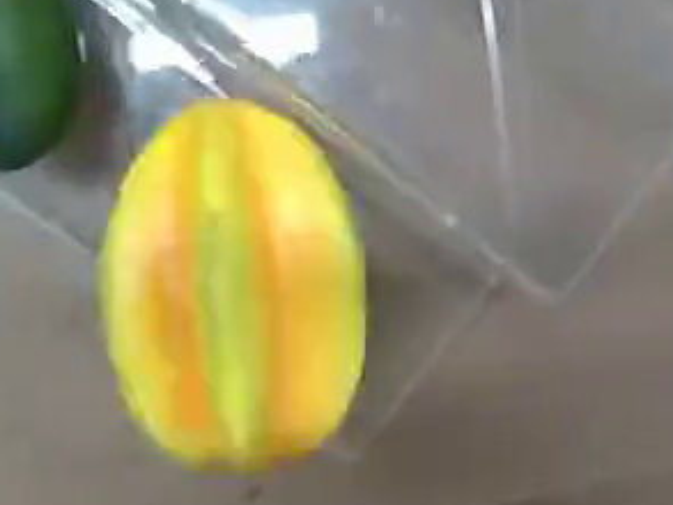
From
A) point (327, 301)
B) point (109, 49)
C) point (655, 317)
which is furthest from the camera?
point (655, 317)

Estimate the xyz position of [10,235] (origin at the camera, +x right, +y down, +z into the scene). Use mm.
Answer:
(-113, -6, 312)

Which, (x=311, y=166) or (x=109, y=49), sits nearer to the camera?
(x=311, y=166)

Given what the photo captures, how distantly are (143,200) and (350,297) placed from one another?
0.061 metres

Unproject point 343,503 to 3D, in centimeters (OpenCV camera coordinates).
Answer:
(0.3, 9.4, 33.1)

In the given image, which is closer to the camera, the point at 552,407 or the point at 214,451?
the point at 214,451

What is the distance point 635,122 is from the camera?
1.049ft

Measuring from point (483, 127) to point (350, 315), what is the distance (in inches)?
4.16

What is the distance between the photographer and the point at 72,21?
0.815ft

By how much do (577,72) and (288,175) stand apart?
133 mm

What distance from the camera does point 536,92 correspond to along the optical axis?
31.6 cm

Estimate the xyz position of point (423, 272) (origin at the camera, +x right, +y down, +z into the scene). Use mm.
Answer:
(32, 7, 322)

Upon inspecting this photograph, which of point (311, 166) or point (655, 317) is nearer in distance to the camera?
point (311, 166)

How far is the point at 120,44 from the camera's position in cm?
30.6

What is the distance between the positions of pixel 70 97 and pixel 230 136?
4.6cm

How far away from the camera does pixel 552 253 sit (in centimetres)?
32.4

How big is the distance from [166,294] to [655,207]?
189mm

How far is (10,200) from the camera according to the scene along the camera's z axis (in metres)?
0.310

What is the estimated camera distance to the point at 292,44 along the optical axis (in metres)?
0.309

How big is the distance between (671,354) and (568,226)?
0.213ft

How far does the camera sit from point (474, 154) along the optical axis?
31.8 cm

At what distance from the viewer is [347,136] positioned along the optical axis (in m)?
0.314

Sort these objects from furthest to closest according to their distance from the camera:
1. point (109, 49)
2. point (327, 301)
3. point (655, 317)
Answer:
point (655, 317), point (109, 49), point (327, 301)
